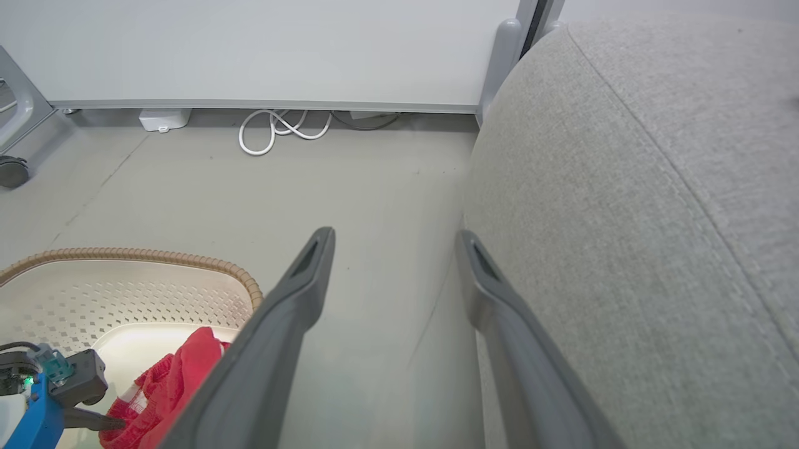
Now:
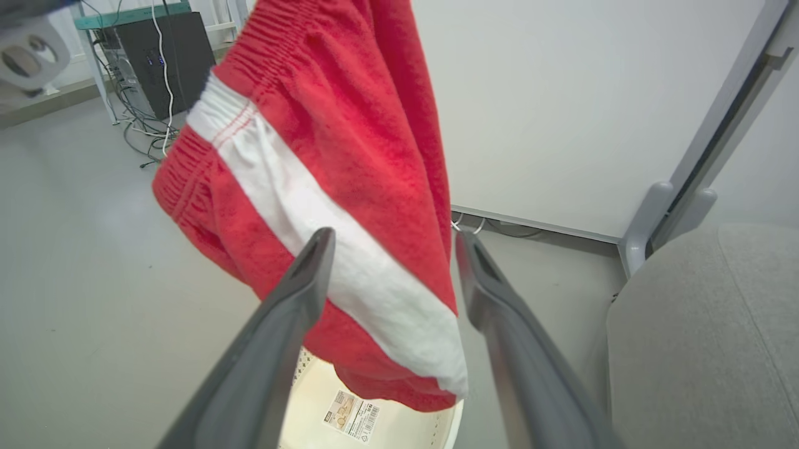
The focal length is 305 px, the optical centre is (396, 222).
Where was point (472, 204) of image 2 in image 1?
[303, 94]
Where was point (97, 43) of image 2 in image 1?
out of view
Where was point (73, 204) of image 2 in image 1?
out of view
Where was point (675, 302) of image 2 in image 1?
[521, 131]
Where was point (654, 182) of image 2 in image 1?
[500, 22]
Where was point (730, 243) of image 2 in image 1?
[583, 29]
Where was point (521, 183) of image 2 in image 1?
[351, 50]
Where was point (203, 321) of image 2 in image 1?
out of view
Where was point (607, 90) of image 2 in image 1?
out of view
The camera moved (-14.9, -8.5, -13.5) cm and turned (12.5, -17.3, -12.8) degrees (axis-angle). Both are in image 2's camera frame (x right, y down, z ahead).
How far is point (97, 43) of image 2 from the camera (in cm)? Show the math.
Same point in image 1: out of view, so can't triangulate
Depth by eye ≈ 131.1 cm
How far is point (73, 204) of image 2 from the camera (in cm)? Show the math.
Same point in image 1: out of view, so can't triangulate
Depth by eye ≈ 103.9 cm
